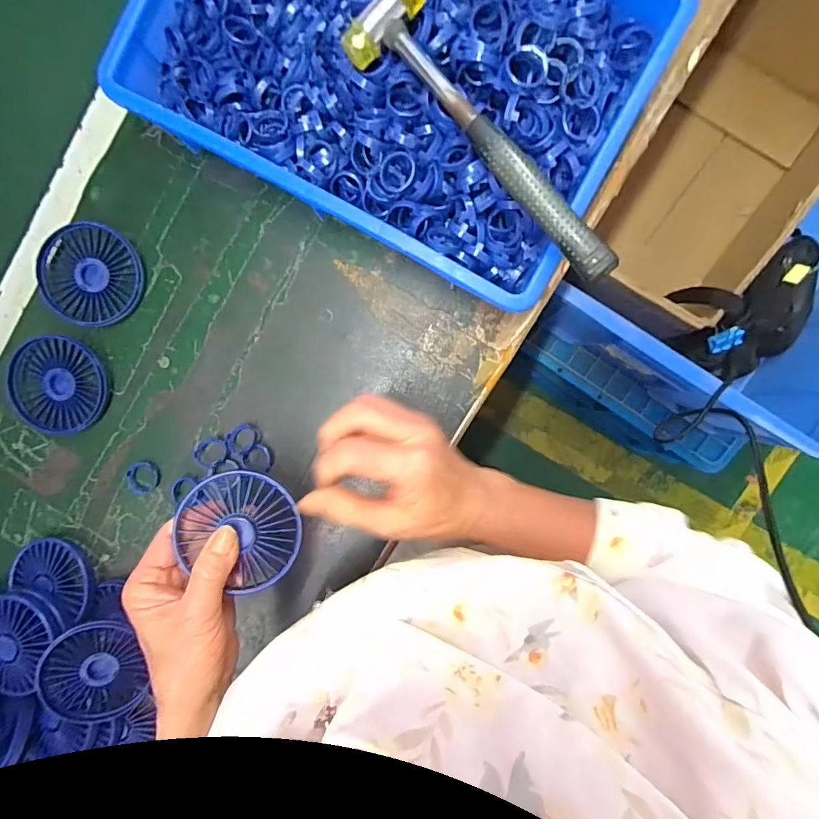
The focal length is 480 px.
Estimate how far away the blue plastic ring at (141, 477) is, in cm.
43.9
